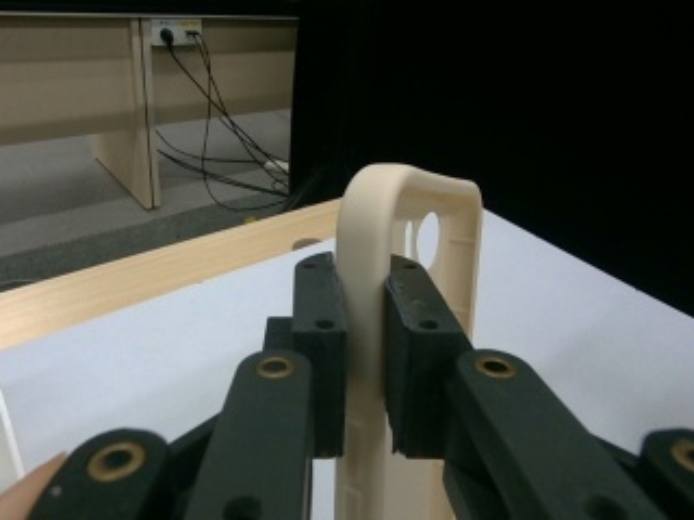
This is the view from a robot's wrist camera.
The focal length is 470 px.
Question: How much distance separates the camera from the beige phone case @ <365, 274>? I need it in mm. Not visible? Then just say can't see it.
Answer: 98

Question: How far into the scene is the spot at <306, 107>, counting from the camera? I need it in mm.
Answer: 1337

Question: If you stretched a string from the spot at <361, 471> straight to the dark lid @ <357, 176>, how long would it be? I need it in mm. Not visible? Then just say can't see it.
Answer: can't see it

